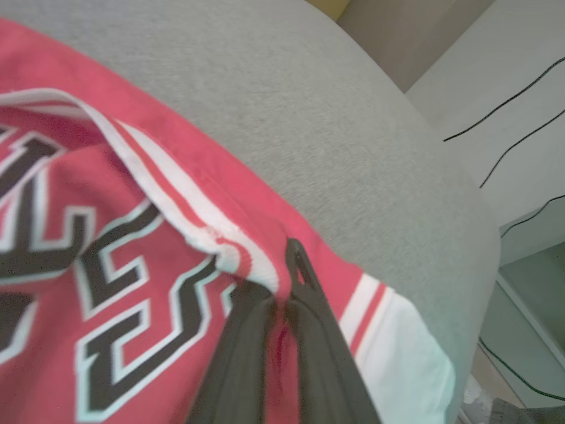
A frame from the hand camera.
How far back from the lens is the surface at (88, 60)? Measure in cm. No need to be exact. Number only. 13
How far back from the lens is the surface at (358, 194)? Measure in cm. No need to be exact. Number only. 22
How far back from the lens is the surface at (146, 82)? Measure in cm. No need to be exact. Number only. 16
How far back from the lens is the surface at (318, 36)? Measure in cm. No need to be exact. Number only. 37
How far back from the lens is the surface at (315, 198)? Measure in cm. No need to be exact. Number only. 19
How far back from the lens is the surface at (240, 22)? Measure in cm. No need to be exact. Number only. 27
